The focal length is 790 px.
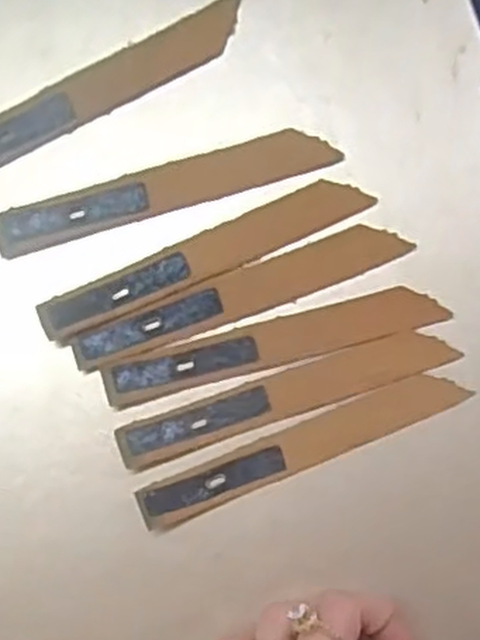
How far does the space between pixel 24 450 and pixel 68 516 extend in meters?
0.03

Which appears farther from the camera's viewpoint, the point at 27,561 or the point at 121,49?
the point at 121,49

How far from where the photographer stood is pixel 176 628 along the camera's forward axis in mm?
280

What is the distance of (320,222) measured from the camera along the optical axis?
304 mm

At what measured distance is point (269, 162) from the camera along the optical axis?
1.007 feet

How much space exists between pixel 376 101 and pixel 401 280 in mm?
65

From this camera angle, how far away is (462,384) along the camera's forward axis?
0.966 ft

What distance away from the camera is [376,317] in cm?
29.6

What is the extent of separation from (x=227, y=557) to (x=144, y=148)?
153 millimetres

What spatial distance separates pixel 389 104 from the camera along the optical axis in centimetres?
31.1

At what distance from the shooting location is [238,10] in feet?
1.03

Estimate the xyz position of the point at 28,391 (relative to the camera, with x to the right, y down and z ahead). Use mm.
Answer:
(-79, 27, 296)

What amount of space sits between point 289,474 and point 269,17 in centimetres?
16.4

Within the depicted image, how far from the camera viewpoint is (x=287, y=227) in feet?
0.99

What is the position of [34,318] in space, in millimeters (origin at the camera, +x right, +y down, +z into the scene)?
(-76, 1, 298)

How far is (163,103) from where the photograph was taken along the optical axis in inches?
12.20

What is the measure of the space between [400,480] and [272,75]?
0.15m

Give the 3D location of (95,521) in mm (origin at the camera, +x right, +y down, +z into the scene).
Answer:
(-55, 75, 289)

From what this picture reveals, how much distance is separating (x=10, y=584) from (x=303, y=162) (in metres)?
0.19
